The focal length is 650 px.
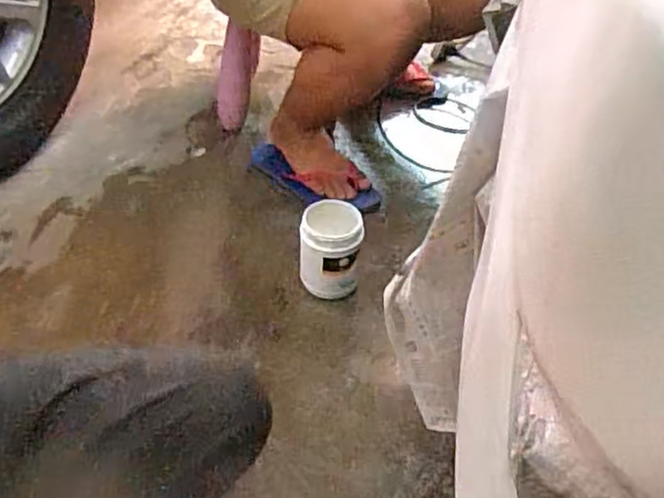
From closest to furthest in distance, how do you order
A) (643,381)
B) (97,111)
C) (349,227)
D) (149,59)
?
(643,381), (349,227), (97,111), (149,59)

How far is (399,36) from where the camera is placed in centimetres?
98.2

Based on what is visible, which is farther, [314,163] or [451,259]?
[314,163]

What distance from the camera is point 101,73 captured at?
5.586ft

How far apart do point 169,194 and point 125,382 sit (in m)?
0.847

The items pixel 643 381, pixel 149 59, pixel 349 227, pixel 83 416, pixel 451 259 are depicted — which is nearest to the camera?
pixel 643 381

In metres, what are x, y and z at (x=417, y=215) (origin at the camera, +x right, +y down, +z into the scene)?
(0.158, -0.063, 1.216)

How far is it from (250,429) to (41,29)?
3.702 feet

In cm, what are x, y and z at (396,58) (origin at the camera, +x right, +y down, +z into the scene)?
(10.0, -29.7, 101.6)

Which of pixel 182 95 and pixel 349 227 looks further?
pixel 182 95

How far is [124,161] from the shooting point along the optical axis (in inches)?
53.70

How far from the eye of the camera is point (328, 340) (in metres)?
1.023

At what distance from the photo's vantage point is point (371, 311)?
106.1 centimetres

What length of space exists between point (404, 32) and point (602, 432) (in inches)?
30.78

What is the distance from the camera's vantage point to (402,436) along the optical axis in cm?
89.0

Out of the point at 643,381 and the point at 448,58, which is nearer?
the point at 643,381

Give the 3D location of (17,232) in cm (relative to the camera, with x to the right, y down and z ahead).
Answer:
(-59.2, -3.1, 122.7)

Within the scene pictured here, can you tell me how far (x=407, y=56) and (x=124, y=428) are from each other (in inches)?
28.19

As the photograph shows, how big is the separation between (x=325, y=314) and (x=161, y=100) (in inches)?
32.53

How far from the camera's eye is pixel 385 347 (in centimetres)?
100.8

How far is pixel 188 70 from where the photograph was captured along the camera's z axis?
1.721 meters

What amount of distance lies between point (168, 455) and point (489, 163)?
14.82 inches

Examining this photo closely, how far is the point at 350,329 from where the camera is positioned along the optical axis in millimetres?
1038
